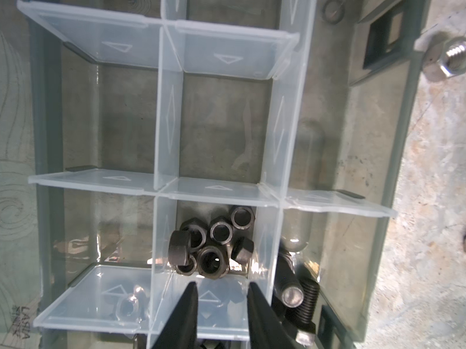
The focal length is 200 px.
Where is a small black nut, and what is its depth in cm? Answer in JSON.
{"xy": [194, 224], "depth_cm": 14.7}
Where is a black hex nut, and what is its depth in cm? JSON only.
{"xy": [180, 239], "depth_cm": 13.0}
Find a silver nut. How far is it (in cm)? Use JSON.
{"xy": [448, 58], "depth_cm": 13.7}
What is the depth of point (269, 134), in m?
0.140
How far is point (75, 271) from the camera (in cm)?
13.9
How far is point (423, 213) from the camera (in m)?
0.161
